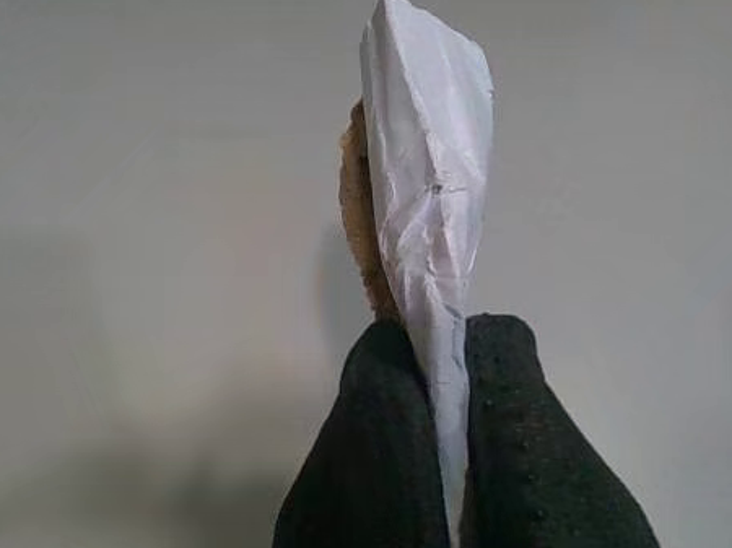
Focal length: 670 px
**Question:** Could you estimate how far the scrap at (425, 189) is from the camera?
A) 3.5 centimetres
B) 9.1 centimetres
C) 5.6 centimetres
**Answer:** B

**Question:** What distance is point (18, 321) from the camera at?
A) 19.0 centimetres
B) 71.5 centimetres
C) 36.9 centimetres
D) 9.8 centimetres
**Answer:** A

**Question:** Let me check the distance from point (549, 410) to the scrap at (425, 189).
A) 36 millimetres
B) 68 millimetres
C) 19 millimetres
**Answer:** A

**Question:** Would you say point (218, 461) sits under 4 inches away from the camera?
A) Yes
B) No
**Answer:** B

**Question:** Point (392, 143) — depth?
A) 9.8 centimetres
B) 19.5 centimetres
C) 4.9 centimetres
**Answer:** A

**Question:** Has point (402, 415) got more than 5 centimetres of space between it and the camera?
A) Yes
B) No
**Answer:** A

